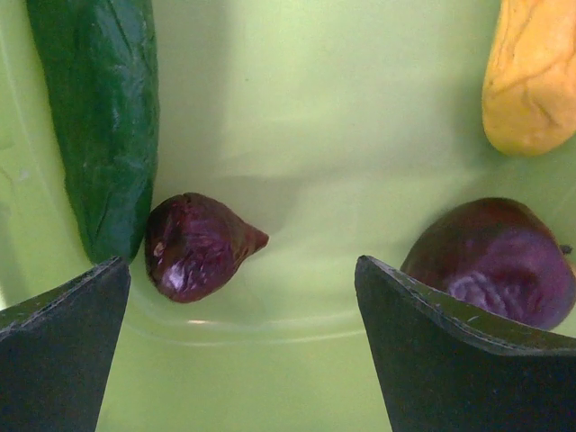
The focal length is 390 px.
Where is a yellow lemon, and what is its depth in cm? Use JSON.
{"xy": [546, 67], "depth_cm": 16.4}
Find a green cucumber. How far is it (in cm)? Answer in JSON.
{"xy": [105, 108], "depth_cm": 14.3}
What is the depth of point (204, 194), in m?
0.203
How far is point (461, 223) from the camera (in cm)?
19.5
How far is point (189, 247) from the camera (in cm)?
17.0
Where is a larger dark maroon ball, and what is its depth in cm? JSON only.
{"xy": [497, 261], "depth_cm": 17.7}
